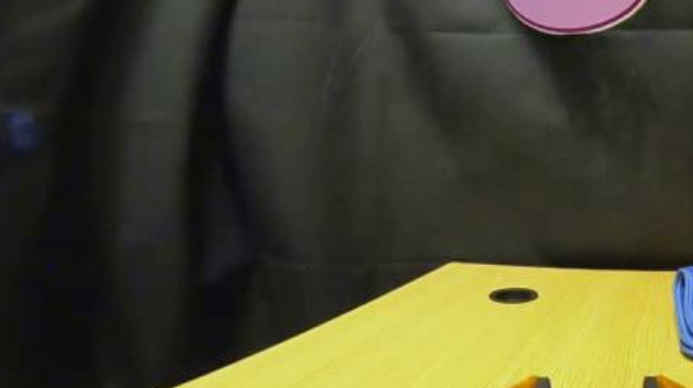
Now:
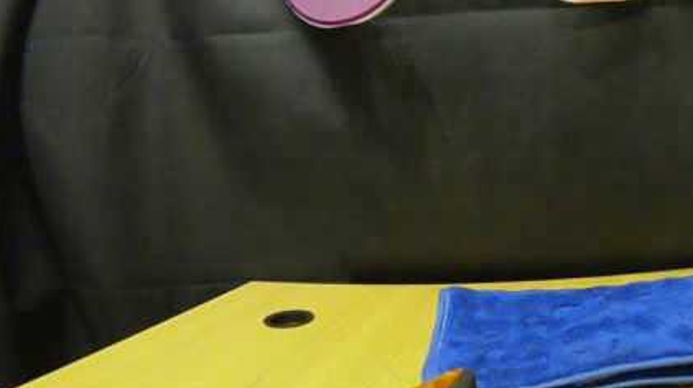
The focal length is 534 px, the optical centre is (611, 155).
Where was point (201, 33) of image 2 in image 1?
[421, 29]
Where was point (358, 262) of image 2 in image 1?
[567, 247]
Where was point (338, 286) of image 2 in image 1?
[544, 269]
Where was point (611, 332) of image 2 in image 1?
out of view
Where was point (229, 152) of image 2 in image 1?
[447, 140]
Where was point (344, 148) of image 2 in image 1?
[569, 144]
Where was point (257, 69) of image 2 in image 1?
[479, 67]
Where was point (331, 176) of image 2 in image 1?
[553, 168]
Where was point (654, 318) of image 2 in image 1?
out of view
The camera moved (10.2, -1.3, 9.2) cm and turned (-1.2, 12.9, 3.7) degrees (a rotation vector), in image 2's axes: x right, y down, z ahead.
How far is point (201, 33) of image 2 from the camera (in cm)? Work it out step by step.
Match in image 1: (421, 29)
Lens distortion: too large to triangulate
Depth ~ 51.4 cm
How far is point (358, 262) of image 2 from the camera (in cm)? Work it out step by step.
Match in image 1: (567, 247)
Lens distortion: too large to triangulate
Depth ~ 59.1 cm
